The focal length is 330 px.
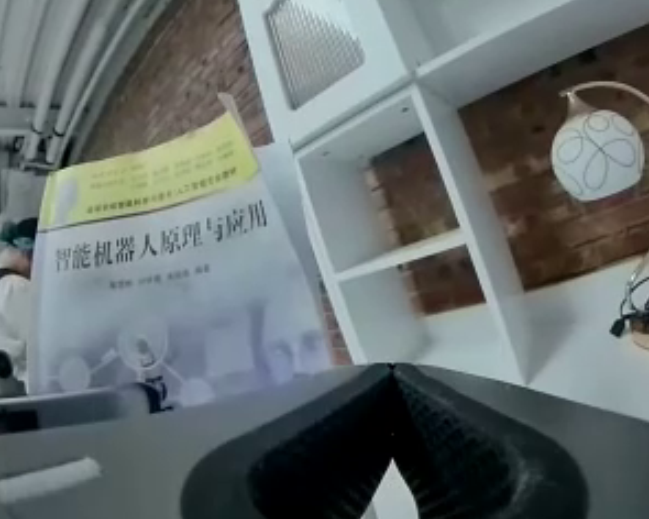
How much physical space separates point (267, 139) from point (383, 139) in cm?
56.4

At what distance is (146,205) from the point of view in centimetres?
20.2

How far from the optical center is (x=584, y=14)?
30.2cm

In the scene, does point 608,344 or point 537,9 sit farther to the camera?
point 608,344

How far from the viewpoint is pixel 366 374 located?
4.11 inches

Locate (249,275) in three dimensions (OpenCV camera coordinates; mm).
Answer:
(-41, 10, 188)

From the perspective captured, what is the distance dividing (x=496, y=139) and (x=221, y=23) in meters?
1.183

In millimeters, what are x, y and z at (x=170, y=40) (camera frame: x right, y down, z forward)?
(-816, -1036, 1400)

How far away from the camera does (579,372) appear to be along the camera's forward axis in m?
0.407

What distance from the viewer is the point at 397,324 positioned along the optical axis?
2.362 ft

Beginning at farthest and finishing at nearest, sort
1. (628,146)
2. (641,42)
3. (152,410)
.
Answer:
(641,42)
(628,146)
(152,410)

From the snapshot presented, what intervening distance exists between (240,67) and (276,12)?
23.69 inches

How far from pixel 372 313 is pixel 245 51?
3.379 ft

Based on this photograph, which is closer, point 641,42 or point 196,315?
point 196,315

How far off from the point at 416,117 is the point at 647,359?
0.561 metres

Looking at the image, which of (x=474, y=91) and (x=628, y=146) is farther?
(x=474, y=91)

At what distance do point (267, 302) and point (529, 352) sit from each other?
51.1 cm

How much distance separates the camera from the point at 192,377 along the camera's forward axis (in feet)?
0.612

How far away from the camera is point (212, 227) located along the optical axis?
0.194 metres

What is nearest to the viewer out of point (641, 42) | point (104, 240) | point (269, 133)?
point (104, 240)

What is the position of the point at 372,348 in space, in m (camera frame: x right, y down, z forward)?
(0.089, 0.173, 0.639)

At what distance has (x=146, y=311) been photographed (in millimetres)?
194

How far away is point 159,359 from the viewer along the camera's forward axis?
7.42 inches
